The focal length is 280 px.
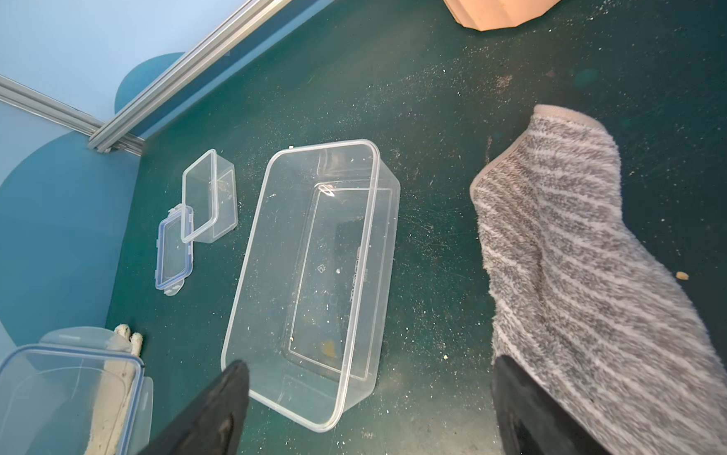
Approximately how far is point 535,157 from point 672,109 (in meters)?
0.121

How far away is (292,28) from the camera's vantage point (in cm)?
51.3

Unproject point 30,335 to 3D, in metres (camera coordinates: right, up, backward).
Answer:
(-0.628, -0.189, -0.525)

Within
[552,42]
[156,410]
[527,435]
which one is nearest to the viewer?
[527,435]

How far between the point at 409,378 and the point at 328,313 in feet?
0.367

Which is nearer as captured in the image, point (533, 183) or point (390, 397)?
point (533, 183)

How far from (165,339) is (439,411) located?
460 millimetres

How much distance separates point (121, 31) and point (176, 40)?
0.091m

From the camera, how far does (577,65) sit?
10.33 inches

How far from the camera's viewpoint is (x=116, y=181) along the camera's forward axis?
684 millimetres

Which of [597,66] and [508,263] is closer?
[508,263]

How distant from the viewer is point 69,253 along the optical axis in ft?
1.936

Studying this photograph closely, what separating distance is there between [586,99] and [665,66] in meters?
0.056

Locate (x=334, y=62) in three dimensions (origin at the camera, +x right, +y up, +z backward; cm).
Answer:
(-4.6, 24.5, -43.6)

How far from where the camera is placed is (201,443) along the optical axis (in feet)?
0.237

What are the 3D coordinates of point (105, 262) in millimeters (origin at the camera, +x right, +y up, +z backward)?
(-587, -74, -630)

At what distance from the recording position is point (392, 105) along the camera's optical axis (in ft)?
1.182

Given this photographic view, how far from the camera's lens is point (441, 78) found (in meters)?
0.333

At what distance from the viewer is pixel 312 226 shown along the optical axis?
0.377 metres

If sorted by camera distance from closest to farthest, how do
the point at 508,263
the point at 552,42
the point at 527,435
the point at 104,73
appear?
the point at 527,435
the point at 508,263
the point at 552,42
the point at 104,73

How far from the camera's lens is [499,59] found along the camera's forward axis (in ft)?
0.993

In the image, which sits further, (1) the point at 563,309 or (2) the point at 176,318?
(2) the point at 176,318

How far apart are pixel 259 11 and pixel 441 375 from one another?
573mm
